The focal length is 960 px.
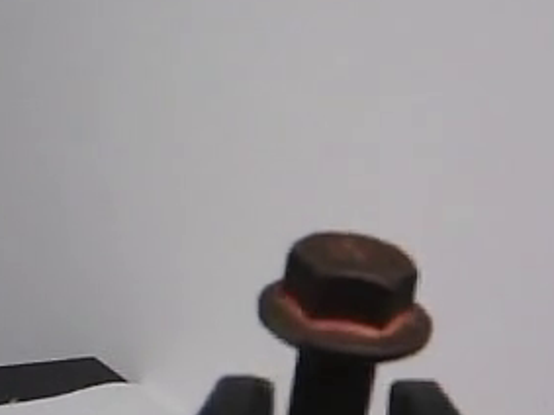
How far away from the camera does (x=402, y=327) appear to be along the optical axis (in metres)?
0.11

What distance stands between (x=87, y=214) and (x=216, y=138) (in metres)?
0.17

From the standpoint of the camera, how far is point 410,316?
11.1cm

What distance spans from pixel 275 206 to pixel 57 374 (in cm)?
24.3

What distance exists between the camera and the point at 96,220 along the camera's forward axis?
3.186ft

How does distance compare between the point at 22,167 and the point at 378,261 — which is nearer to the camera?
the point at 378,261

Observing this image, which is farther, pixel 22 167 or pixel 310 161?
pixel 22 167

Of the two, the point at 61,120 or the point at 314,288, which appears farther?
the point at 61,120

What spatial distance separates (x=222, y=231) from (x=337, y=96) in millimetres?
170

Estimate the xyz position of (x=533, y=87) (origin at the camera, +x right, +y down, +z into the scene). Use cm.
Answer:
(19.7, -9.3, 73.4)

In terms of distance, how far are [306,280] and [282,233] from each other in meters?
0.75

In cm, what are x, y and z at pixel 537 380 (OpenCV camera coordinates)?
(19.9, 13.2, 73.2)

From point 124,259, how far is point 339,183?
0.816 ft

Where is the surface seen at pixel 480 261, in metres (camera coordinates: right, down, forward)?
(0.161, 0.043, 0.756)

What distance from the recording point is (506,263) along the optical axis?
0.74 metres

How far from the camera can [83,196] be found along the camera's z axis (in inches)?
38.60

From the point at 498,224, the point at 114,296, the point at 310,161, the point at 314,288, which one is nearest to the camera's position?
the point at 314,288

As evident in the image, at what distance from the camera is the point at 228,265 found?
89.3 cm

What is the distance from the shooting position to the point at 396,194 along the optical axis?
31.39 inches

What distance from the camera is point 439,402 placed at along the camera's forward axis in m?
0.11

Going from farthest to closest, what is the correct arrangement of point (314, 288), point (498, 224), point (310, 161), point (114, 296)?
point (114, 296), point (310, 161), point (498, 224), point (314, 288)

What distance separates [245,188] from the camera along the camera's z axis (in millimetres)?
882

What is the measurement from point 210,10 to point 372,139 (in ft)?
0.69
